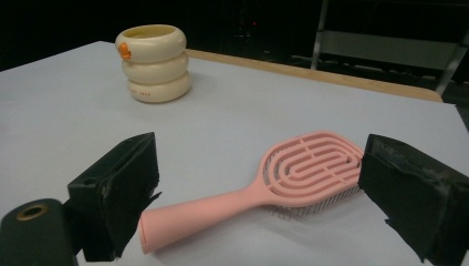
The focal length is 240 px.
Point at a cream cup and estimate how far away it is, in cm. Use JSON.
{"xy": [148, 43], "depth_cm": 31.9}
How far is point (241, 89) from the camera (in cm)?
40.9
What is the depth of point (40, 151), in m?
0.291
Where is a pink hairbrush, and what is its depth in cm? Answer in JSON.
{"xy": [308, 172], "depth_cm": 21.2}
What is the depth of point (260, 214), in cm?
21.6
